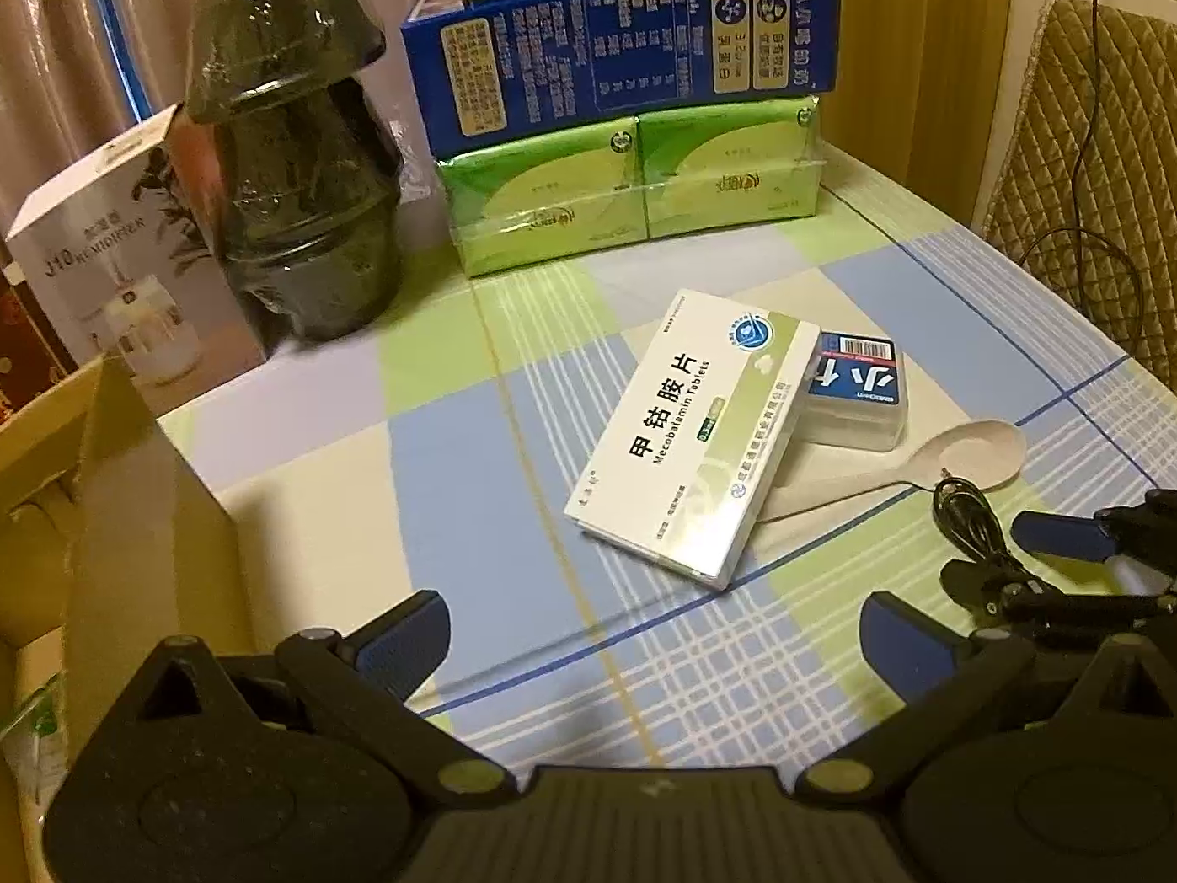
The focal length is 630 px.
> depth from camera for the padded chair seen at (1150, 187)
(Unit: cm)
54.9cm
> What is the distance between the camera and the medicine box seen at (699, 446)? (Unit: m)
0.259m
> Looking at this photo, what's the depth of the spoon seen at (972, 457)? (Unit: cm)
28.7cm
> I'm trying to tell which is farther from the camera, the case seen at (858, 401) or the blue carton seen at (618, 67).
the blue carton
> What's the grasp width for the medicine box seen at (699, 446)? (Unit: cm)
7.3cm
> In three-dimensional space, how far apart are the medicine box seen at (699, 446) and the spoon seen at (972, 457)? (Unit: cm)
14.3cm
